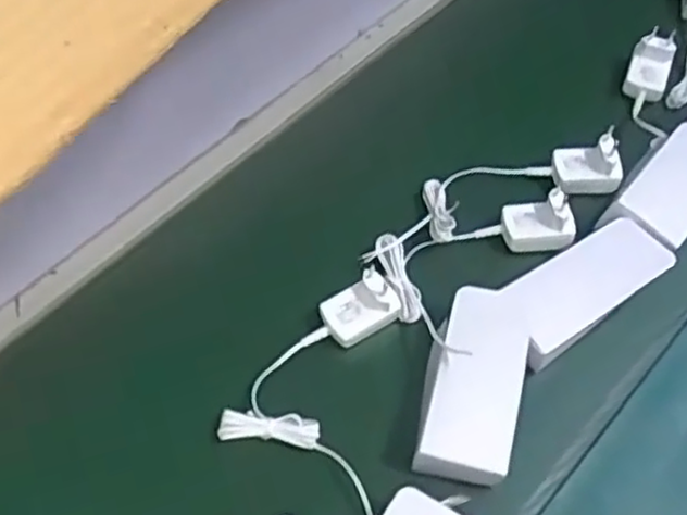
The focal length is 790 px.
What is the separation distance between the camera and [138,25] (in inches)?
8.25

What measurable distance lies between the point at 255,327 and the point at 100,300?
0.120 metres

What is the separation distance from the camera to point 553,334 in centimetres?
61.3

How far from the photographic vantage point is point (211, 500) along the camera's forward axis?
58.2 centimetres

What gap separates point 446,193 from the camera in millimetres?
725

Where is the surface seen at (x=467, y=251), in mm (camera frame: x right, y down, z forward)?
(110, -5, 699)

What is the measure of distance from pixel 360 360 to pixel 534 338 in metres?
0.140

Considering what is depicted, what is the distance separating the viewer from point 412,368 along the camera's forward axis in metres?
0.647

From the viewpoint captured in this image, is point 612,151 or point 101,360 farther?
point 612,151

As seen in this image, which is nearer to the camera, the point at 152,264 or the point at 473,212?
the point at 152,264

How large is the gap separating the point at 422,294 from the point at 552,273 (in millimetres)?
109

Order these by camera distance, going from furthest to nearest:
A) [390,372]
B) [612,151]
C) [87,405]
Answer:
[612,151] → [390,372] → [87,405]

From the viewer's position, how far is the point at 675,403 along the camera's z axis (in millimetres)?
635

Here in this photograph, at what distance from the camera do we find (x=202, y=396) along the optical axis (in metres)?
0.608

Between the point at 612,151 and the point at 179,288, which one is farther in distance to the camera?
the point at 612,151

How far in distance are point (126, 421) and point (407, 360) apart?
0.734 feet

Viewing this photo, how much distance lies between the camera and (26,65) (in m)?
0.199

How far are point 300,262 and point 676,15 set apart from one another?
544mm

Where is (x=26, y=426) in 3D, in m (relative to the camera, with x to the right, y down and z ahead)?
(-0.223, 0.119, 0.565)

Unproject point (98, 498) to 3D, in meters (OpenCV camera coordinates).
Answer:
(-0.173, 0.170, 0.565)

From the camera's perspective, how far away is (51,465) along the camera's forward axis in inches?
22.12

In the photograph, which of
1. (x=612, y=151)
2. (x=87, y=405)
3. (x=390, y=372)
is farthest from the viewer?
(x=612, y=151)
